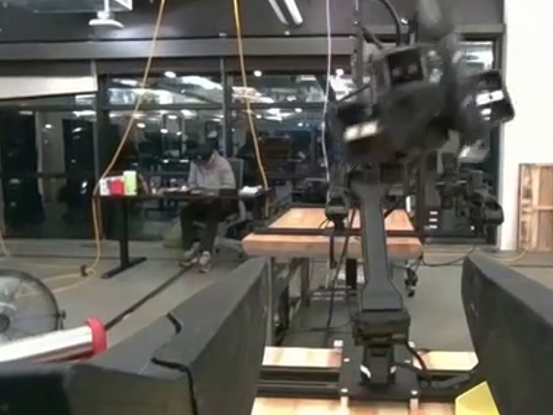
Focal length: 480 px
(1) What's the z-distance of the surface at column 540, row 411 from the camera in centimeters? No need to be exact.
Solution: 7 cm.
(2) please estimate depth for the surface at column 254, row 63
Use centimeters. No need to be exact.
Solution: 483 cm.
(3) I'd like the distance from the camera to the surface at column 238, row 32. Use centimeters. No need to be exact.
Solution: 477 cm.
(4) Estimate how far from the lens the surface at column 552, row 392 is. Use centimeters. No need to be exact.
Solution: 7 cm.
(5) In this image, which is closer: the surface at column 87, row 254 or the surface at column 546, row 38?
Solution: The surface at column 546, row 38.
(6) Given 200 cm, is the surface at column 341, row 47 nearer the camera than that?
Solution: No.
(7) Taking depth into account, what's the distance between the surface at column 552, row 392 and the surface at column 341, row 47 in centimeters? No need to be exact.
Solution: 489 cm.
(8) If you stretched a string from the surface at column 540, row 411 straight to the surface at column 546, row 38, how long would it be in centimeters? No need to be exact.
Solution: 518 cm.
